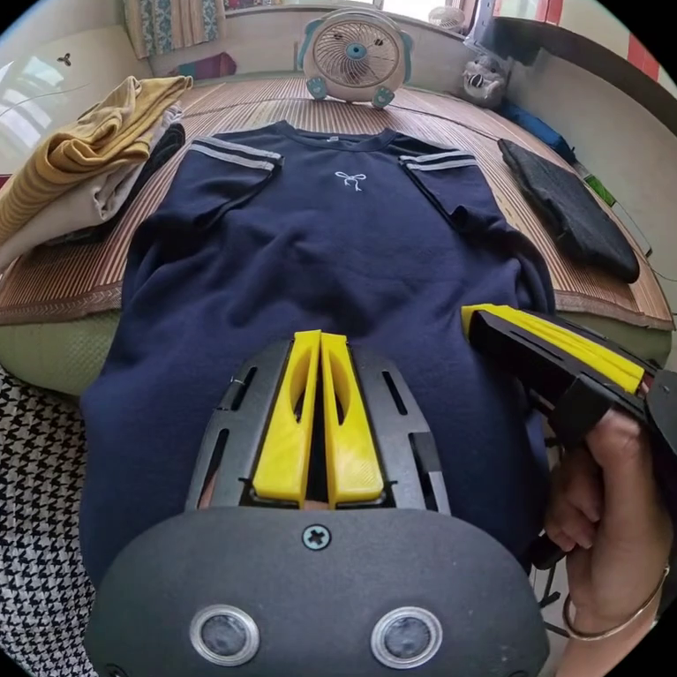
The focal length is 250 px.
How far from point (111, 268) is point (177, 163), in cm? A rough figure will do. 24 cm.
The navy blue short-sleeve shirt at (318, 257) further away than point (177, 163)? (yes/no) No.
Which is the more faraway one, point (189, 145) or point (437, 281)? Point (189, 145).
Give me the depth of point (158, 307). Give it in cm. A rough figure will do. 19 cm.
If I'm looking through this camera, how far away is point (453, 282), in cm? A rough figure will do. 25 cm.
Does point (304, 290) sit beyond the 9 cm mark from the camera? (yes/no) Yes.
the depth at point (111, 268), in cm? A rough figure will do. 21 cm.
